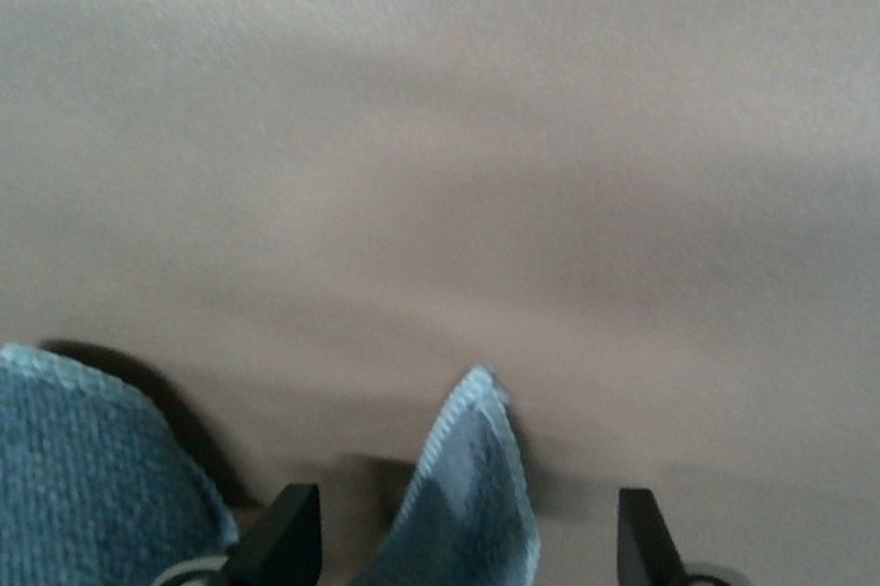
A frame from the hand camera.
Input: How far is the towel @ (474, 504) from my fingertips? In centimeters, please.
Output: The towel @ (474, 504) sits 0.7 cm from the gripper's fingertips.
